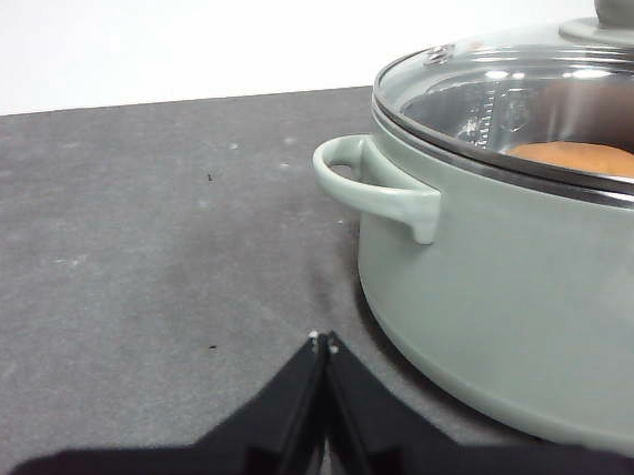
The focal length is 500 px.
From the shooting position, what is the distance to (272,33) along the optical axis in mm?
730

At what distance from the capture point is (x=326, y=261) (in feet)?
1.224

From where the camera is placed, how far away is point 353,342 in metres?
0.299

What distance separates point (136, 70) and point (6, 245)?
39.7 centimetres

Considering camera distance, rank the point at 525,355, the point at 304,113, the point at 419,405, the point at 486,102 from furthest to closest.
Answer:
1. the point at 304,113
2. the point at 486,102
3. the point at 419,405
4. the point at 525,355

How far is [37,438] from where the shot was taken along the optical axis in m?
0.249

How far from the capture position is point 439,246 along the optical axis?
0.209m

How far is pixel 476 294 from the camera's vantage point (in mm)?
203

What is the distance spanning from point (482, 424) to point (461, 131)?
176 millimetres

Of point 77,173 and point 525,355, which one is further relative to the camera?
point 77,173

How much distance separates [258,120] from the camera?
657 millimetres

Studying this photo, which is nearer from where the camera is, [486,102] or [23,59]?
[486,102]

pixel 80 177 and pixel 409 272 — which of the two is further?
pixel 80 177

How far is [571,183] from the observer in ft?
0.545

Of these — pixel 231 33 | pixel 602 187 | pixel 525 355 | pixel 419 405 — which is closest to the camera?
pixel 602 187

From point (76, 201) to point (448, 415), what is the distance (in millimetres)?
384

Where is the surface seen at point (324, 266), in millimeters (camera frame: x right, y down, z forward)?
(6, 22, 367)

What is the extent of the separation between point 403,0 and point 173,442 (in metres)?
0.689

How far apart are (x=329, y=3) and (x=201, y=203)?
0.417m

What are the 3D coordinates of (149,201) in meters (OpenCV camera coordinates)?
(-0.154, -0.033, 0.468)

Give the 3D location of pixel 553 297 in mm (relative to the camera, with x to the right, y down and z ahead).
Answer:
(86, 22, 183)

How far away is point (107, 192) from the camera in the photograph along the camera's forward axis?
0.488 metres

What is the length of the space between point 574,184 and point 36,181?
50.7cm
